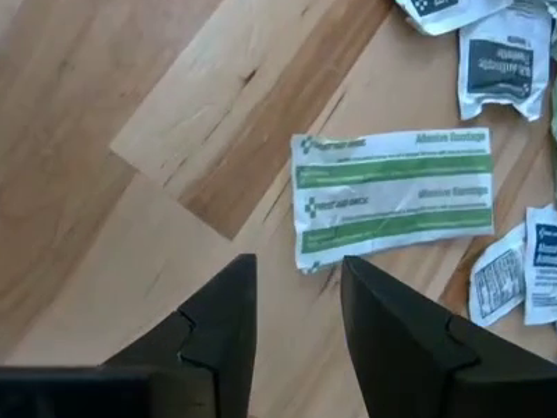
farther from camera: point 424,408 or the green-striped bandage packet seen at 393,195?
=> It's the green-striped bandage packet seen at 393,195.
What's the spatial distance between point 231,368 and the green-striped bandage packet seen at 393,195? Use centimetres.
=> Best guess: 10.7cm.
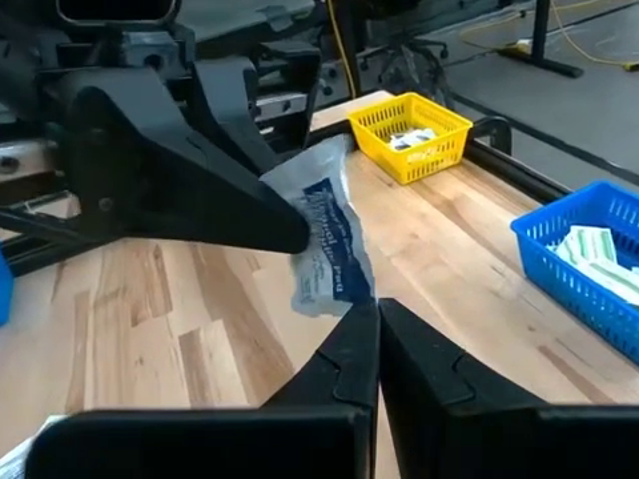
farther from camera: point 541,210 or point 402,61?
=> It's point 402,61.
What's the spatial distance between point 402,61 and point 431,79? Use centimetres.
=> Best guess: 20.8cm.
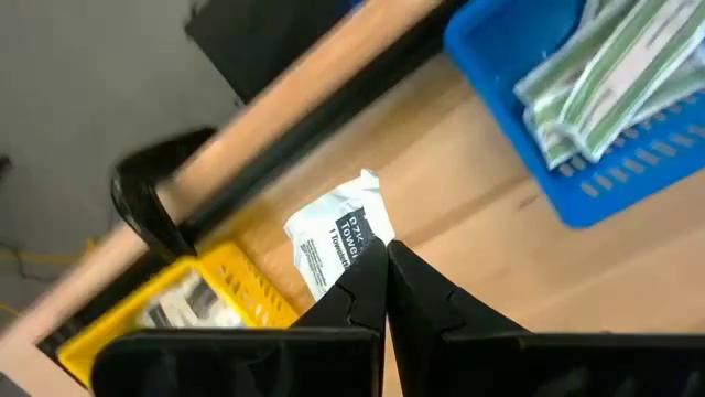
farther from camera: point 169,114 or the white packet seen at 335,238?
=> It's point 169,114.
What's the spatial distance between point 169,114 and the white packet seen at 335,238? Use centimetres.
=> Best guess: 116.3cm.
